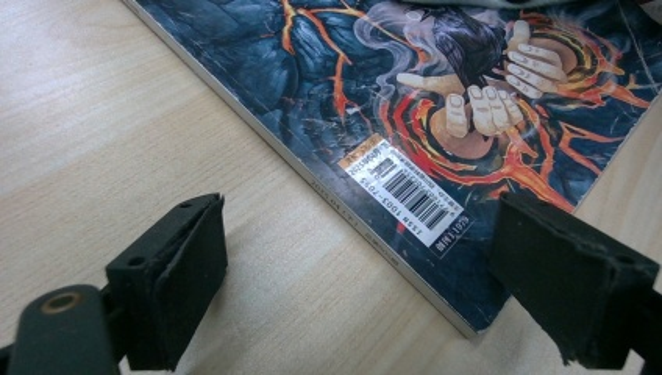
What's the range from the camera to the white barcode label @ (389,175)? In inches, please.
Around 4.5 in.
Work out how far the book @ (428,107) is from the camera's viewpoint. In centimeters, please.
13.0 cm, roughly.
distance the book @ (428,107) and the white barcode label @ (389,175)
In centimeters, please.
It's about 3.6 cm.
